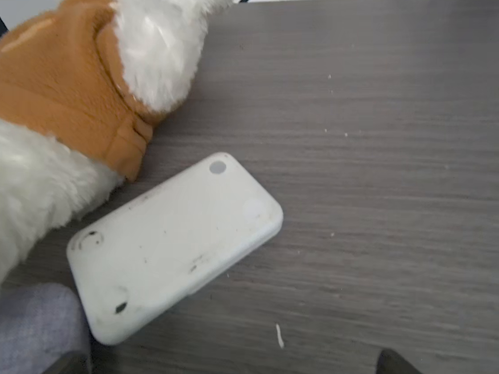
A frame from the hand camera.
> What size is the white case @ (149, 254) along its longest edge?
10.7 cm.
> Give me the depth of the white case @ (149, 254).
15.4 cm.
